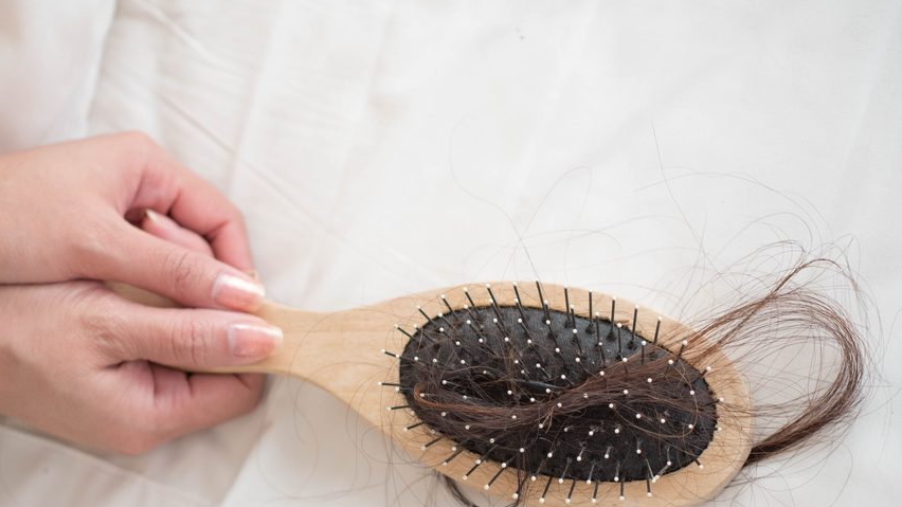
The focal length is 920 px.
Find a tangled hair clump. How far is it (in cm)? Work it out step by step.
Position in the image: (631, 384)
Opposite edges: (412, 406), (863, 359)
Size in the image = √((863 − 412)² + (406 − 359)²) = 453 px
Real size ≈ 15.6 cm
Distance = focal length × real size / size in the image = 920 × 15.6 / 453 = 31.7 cm
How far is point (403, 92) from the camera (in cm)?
37.5
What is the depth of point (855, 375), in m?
0.325
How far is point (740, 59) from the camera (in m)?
0.354
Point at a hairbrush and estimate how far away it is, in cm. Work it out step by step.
Position in the image: (534, 392)
Opposite edges: (203, 370), (750, 438)
Size in the image = √((750 − 203)² + (438 − 370)²) = 551 px
Real size ≈ 18.9 cm
Distance = focal length × real size / size in the image = 920 × 18.9 / 551 = 31.6 cm
